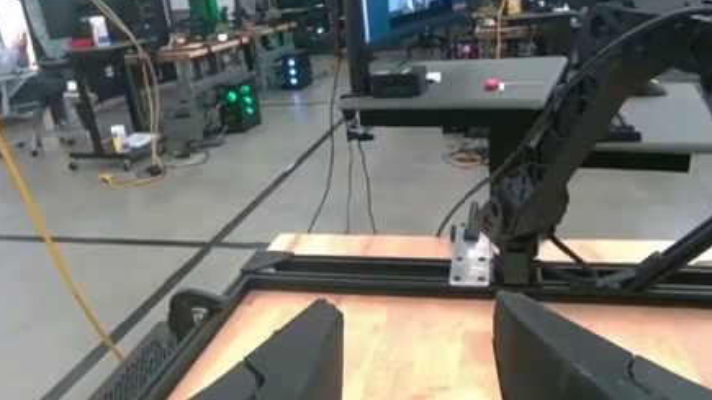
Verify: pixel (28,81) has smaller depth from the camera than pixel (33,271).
no
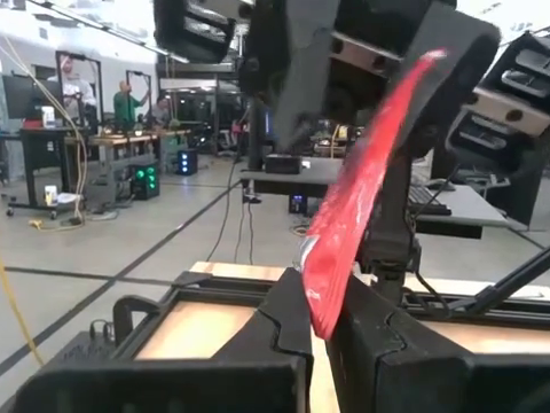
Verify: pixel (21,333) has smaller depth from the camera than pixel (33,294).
yes
